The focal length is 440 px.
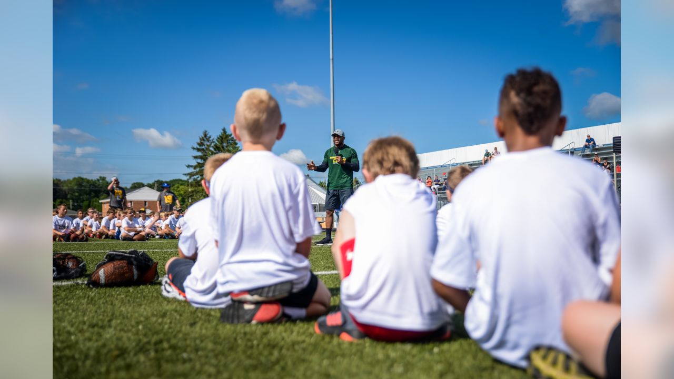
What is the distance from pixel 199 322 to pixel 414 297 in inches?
67.3

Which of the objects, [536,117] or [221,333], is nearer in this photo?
[536,117]

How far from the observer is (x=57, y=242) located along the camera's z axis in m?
16.6

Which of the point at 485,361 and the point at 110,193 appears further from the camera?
the point at 110,193

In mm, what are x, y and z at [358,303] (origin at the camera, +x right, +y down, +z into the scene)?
(124, 652, 2492)

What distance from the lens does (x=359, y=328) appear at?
266cm

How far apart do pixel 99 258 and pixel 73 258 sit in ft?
9.99

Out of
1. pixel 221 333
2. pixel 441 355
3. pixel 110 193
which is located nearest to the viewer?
pixel 441 355

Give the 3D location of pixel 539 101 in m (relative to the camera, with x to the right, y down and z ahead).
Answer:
(0.89, -0.38, 1.92)

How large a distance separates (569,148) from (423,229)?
23.6 meters

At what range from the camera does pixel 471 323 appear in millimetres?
2150

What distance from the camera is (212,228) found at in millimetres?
3219

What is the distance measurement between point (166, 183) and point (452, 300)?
2011cm

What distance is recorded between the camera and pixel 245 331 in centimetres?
294

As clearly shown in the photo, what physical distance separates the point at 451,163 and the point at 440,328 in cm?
3099

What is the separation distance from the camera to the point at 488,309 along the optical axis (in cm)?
200

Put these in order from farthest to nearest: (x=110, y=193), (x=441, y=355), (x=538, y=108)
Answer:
(x=110, y=193)
(x=441, y=355)
(x=538, y=108)

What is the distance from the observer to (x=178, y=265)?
168 inches

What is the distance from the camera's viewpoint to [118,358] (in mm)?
2402

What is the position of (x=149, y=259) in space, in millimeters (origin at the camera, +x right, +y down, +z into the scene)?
(-2312, 866, 5391)

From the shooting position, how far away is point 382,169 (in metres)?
2.73

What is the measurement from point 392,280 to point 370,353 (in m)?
0.43

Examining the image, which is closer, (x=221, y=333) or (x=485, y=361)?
(x=485, y=361)
